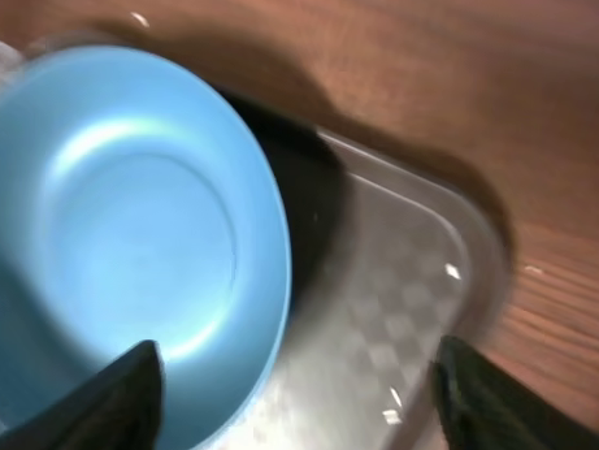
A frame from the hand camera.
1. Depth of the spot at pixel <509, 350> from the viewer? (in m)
Depth: 0.199 m.
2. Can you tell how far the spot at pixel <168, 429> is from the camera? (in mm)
Depth: 212 mm.
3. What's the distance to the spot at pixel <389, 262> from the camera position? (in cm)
It's roughly 21.0 cm from the lens.
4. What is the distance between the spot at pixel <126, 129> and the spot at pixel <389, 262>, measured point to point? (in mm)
I get 159 mm.
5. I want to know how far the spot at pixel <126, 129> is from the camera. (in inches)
Close to 9.1 in.
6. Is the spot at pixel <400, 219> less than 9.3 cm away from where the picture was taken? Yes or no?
No.
